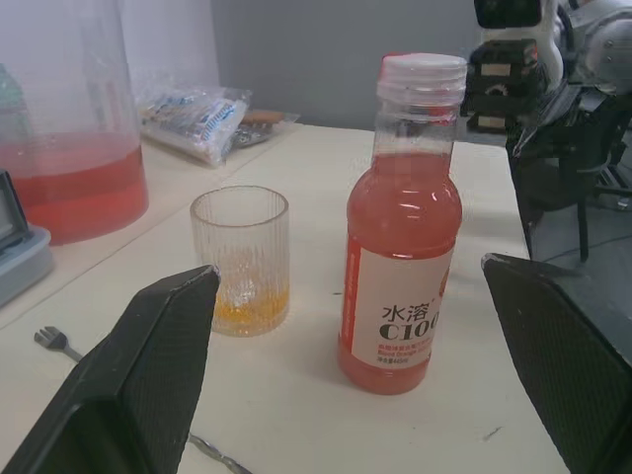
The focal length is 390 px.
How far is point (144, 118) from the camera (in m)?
0.649
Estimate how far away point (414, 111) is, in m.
0.179
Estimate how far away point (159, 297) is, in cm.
7.3
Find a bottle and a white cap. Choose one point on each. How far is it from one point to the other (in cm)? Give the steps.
Bottle: pixel (405, 209), depth ≈ 19.8 cm
White cap: pixel (418, 78), depth ≈ 17.3 cm
Offset across the image ≈ 5.7 cm
Depth offset = 19.8 - 17.3 = 2.5 cm
Total distance = √(offset across the image² + depth offset²) = √(5.7² + 2.5²) = 6.2 cm
